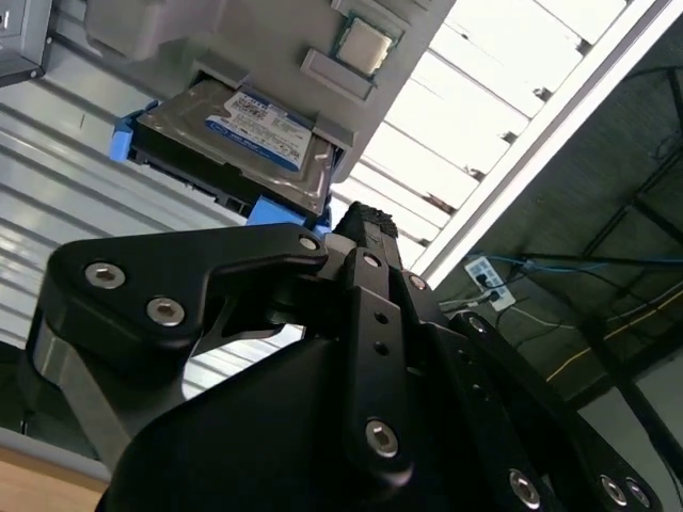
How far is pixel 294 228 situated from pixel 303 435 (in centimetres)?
6.1

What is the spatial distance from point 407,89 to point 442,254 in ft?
0.528

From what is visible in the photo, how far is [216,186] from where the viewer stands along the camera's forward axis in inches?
8.53

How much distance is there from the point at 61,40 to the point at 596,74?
16.31 inches

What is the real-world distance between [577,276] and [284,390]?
151.2 centimetres

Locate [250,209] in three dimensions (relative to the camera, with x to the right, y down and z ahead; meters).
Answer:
(-0.047, -0.023, 0.222)

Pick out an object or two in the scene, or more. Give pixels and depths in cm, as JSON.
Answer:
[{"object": "disk", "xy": [240, 132], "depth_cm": 24.8}]

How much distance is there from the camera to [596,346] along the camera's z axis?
1.364 metres

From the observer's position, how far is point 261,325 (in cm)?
10.6

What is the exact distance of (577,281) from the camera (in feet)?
4.507

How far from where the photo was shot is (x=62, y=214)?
40.9 cm

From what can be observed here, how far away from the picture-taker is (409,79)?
330 millimetres

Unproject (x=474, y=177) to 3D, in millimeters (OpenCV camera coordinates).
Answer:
(119, -67, 372)

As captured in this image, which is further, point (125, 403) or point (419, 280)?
point (419, 280)

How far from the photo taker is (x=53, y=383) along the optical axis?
0.253ft

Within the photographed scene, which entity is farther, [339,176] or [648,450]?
[648,450]

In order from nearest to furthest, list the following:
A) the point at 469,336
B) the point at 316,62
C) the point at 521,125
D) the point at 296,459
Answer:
the point at 296,459 < the point at 469,336 < the point at 316,62 < the point at 521,125

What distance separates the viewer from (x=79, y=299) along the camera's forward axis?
0.066m
